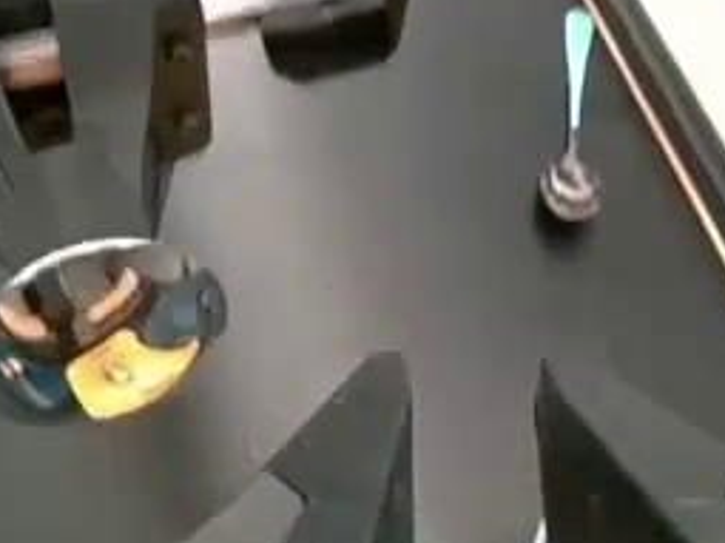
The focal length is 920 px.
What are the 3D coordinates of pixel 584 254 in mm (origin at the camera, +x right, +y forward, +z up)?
(121, 503, 9)

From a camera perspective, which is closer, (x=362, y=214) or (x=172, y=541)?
(x=172, y=541)

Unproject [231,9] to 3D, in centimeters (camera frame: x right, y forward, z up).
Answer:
(-3.0, 21.5, 6.1)

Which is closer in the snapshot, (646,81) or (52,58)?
(52,58)

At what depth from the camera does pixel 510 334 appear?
1.560 ft

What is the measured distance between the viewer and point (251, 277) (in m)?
0.48

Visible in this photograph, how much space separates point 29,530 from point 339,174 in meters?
0.24

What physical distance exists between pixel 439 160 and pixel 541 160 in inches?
2.37

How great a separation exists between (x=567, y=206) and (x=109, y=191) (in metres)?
0.37

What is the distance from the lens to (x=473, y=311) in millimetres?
481

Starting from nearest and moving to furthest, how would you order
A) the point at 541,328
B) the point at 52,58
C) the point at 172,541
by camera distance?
the point at 52,58, the point at 172,541, the point at 541,328

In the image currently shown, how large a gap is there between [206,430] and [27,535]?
89mm

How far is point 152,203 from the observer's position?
0.18m

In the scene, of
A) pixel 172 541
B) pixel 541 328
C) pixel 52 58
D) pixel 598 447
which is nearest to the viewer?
pixel 598 447

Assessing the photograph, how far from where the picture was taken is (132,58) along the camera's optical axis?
18.7 cm

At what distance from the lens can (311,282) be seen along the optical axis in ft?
1.58

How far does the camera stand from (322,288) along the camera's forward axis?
1.583 ft

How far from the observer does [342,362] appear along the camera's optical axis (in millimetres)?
461

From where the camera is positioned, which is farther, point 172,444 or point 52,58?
point 172,444

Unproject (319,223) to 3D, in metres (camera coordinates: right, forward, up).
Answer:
(-0.023, 0.502, 0.026)

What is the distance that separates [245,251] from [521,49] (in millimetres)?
225

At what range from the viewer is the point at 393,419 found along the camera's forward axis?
0.09m

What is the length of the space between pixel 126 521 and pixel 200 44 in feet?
0.91
